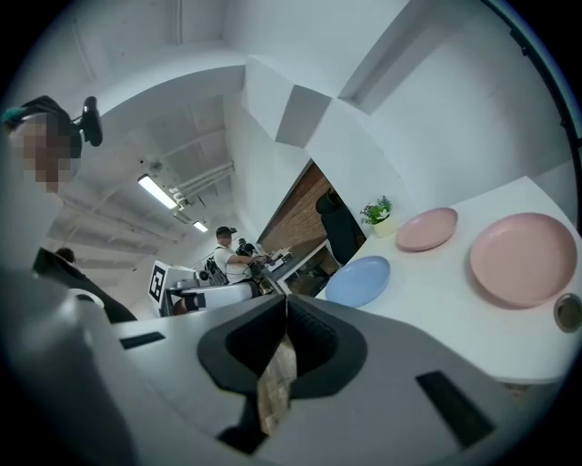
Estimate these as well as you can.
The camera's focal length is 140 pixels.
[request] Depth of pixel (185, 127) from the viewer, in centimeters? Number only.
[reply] 144.4
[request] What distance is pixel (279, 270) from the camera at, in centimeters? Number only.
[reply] 153.4
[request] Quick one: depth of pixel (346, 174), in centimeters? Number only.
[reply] 75.6
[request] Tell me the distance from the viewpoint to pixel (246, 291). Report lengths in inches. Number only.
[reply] 6.4
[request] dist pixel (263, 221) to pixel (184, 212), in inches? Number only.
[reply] 80.1
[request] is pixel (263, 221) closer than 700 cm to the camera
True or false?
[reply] true
